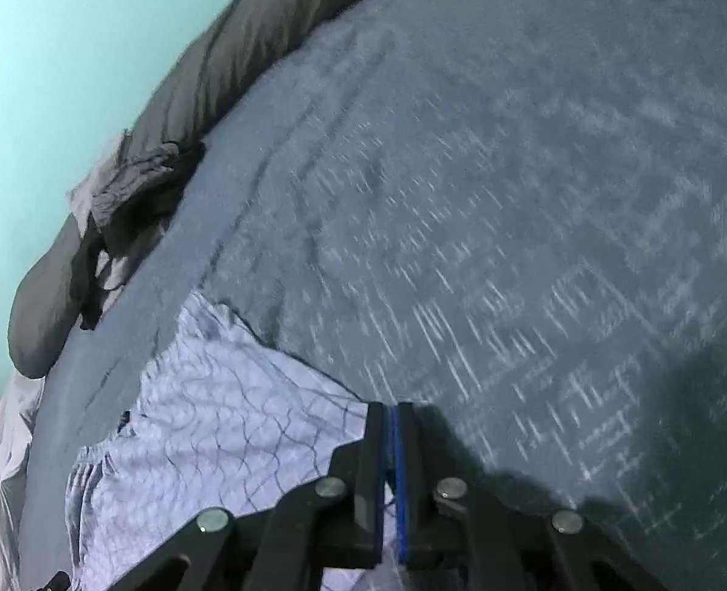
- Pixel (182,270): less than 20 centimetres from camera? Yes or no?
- no
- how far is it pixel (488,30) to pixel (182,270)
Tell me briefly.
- About 38.6 centimetres.
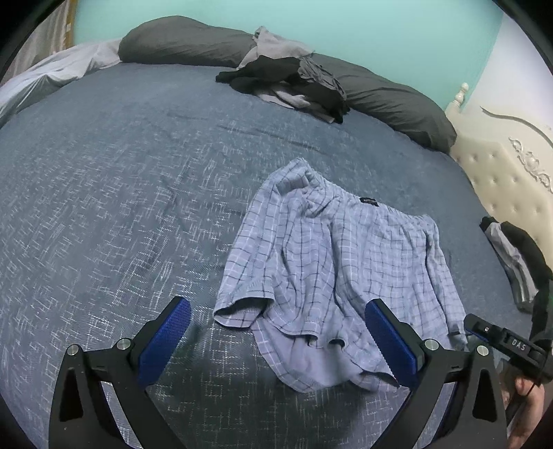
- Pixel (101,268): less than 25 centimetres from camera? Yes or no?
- yes
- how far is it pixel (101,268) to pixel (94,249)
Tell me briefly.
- About 2.3 centimetres.
